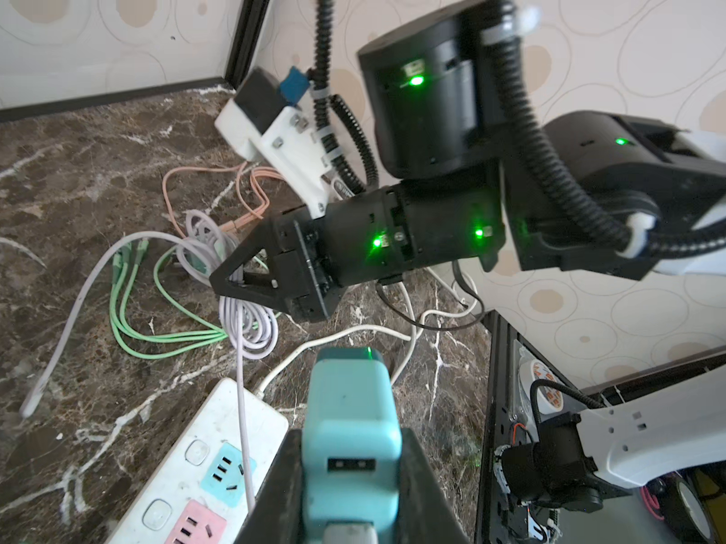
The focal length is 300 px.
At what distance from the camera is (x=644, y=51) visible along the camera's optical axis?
0.416 meters

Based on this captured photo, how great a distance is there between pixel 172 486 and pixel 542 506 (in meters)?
0.452

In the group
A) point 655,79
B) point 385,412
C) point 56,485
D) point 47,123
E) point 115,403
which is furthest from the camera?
point 655,79

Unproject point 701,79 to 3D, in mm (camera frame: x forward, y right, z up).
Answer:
(411, 431, 231)

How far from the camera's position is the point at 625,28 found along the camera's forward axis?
41.1cm

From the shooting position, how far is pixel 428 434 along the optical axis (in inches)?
16.58

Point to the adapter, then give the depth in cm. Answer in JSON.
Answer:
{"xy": [350, 414], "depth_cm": 8.0}

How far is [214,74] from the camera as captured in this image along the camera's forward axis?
58.2 cm

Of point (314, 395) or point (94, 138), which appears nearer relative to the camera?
point (314, 395)

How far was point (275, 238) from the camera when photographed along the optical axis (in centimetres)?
18.7

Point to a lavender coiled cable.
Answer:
(249,330)

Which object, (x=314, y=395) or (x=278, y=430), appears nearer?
(x=314, y=395)

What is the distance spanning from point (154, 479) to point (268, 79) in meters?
0.275

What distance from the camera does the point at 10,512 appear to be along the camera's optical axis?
192 millimetres

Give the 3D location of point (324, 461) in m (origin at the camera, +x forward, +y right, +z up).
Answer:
(0.076, -0.010, -0.045)

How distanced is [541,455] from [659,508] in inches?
19.62

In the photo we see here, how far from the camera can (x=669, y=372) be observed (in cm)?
61.4

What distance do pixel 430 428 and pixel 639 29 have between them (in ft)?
1.830

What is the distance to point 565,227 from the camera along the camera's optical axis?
144 millimetres
